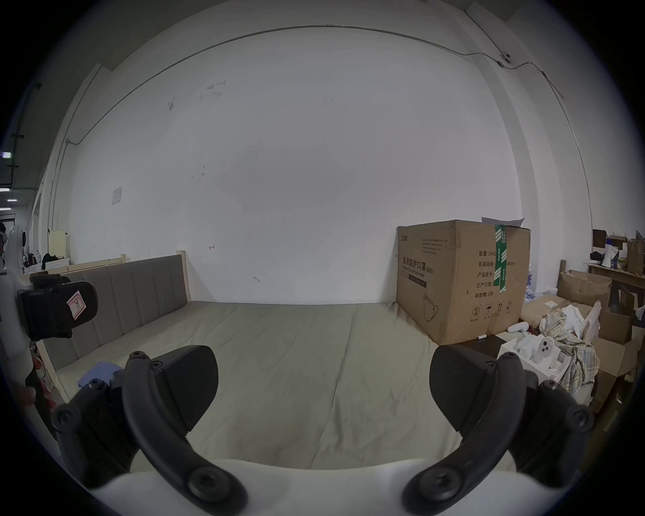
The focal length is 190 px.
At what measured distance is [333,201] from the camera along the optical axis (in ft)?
3.827

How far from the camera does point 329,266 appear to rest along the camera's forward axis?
120.7 centimetres

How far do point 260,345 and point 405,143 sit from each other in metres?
1.493

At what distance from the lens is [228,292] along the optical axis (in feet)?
4.027

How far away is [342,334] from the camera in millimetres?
795

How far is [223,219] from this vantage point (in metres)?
1.178

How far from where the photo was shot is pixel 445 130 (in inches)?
42.62

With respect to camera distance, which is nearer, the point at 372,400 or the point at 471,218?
the point at 372,400

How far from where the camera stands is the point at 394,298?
1222 millimetres

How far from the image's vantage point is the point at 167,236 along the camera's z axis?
1.186 meters

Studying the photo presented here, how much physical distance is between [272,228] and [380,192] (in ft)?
2.402

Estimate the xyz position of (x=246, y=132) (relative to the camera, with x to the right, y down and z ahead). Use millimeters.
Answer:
(-545, -910, 1112)

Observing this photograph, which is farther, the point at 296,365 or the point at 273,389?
the point at 296,365

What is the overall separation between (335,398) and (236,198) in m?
1.240

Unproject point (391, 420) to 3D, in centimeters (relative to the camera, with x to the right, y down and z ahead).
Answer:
(16.4, 38.5, 32.7)

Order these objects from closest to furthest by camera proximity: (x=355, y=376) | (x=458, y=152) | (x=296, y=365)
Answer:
(x=355, y=376) < (x=296, y=365) < (x=458, y=152)

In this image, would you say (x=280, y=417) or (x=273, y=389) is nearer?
(x=280, y=417)

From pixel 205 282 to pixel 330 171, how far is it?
1.167 meters

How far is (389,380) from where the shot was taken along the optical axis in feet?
1.572

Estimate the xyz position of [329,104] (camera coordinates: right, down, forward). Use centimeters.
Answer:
(5.0, -110.7, 108.8)

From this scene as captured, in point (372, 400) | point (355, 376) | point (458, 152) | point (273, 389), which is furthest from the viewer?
point (458, 152)

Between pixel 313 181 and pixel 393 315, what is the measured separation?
937mm

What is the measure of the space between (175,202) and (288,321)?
1.251m
